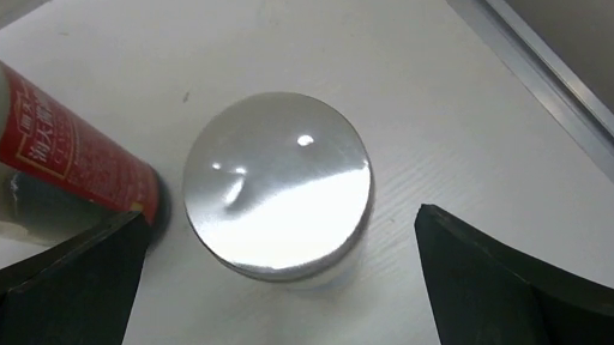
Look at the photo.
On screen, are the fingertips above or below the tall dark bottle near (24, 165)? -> The fingertips appear below the tall dark bottle near (24, 165) in the image.
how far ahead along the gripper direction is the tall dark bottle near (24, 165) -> The tall dark bottle near (24, 165) is 1.0in ahead.
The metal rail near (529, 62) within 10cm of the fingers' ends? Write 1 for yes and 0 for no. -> 0
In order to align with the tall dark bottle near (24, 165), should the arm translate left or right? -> I'm going with left.
